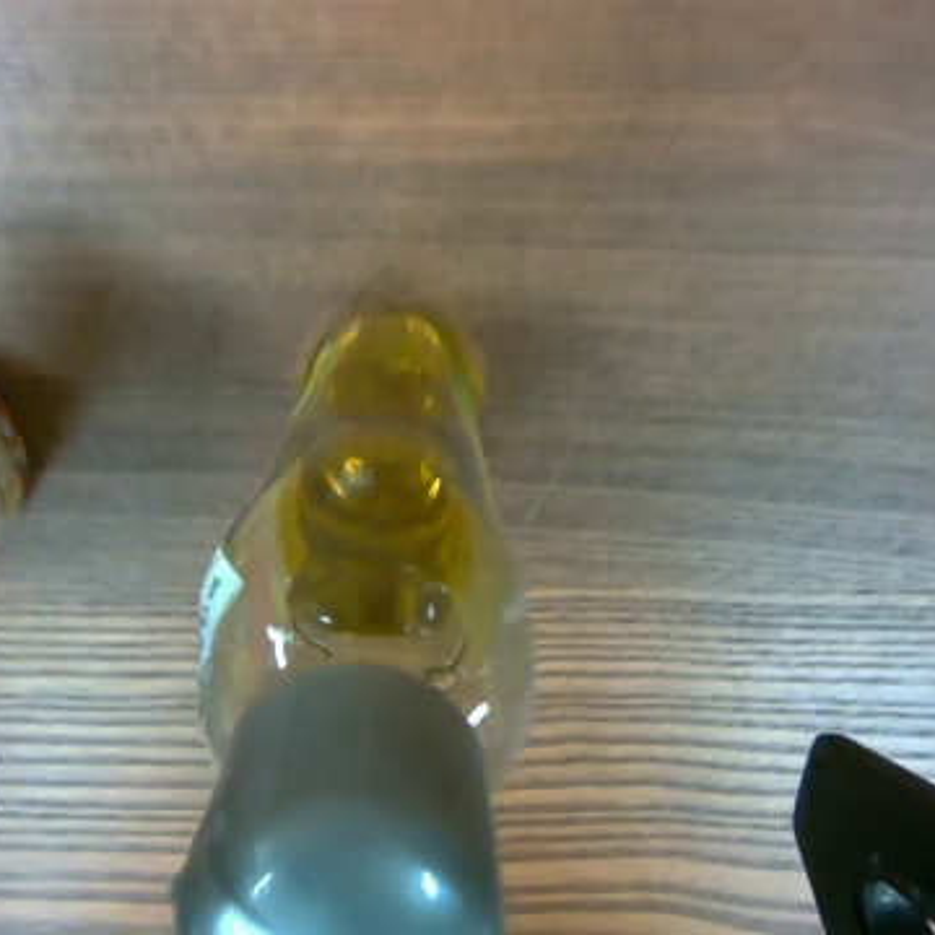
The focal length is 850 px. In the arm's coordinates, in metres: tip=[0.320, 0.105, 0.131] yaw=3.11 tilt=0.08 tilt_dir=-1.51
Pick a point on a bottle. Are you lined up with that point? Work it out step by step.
Bottle: at (328, 796)
Going straight down, the gripper lands at: (398, 415)
Gap right in the picture ≈ -0.005 m
Gap up in the picture ≈ 0.013 m (as if seen from straight overhead; perspective puts the point's pixel below the landing spot)
Picture right, in the arm's axes = (cos(yaw), sin(yaw)) = (cos(3.11), sin(3.11)) = (-1.000, 0.032)
Picture up, in the arm's axes = (-sin(yaw), cos(yaw)) = (-0.032, -1.000)
Move = gap right × picture right + gap up × picture up = -0.005 × (-1.000, 0.032) + 0.013 × (-0.032, -1.000) = (0.005, -0.013) m
Goal = tip + move = (0.320, 0.105) + (0.005, -0.013) = (0.325, 0.092) m
Distance to move = √(0.005² + (-0.013)²) = 0.014 m
Lined up (within 0.02 m)? 0.014 < 0.02, so yes
